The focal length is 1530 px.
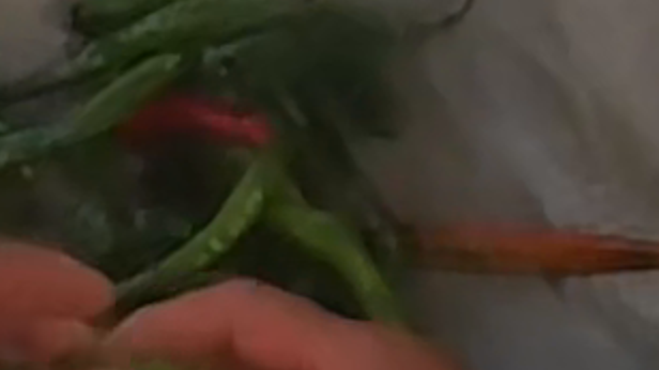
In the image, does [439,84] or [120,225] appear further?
[439,84]

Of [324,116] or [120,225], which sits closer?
[120,225]

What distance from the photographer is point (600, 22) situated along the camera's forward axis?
0.479 metres

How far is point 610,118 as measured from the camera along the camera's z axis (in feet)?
1.560

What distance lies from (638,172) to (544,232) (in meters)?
0.035

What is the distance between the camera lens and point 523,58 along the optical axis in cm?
49.4

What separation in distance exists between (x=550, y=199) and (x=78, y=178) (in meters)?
0.155

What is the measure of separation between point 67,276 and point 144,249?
4.54 inches

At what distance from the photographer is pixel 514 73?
1.630 feet

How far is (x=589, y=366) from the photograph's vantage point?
1.532 ft

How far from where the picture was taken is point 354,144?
1.698 feet

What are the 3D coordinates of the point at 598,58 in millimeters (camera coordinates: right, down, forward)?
(83, -39, 478)

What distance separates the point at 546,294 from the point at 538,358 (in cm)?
2.3

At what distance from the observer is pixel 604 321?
472mm

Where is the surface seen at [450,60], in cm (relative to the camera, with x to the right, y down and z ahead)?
(4.0, -4.2, 51.5)

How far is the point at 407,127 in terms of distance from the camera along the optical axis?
20.33 inches

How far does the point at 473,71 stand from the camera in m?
0.508

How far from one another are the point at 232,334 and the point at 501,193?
0.470ft

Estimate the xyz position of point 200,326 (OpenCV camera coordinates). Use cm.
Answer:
(-3.3, 3.5, 38.3)

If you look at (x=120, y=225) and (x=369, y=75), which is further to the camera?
(x=369, y=75)

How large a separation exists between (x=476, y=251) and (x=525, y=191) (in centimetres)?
2.5
